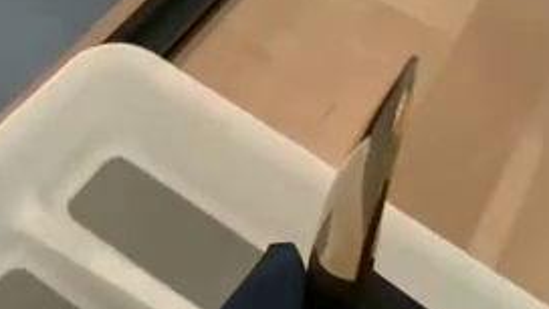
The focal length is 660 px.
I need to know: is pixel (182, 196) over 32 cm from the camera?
No
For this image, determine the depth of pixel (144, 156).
Roughly 24.1 cm
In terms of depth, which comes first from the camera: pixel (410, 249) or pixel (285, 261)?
Pixel (285, 261)
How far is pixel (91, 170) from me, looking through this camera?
Roughly 23.3 cm
